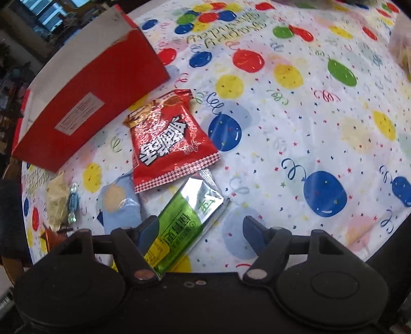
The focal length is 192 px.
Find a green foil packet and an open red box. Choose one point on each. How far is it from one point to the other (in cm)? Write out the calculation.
Green foil packet: at (187, 218), depth ≈ 18.2 cm
Open red box: at (85, 103), depth ≈ 21.6 cm
Gap in the image plane ≈ 20.5 cm
Depth gap = 21.6 − 18.2 = 3.4 cm
Total distance = √(gap in the image plane² + depth gap²) = √(20.5² + 3.4²) = 20.8 cm
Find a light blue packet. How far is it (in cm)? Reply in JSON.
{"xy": [121, 203], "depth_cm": 20.4}
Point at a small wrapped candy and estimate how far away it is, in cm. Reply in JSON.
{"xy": [73, 203], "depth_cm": 24.4}
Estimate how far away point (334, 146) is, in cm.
17.5
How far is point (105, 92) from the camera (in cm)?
22.2
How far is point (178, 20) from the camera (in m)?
0.314
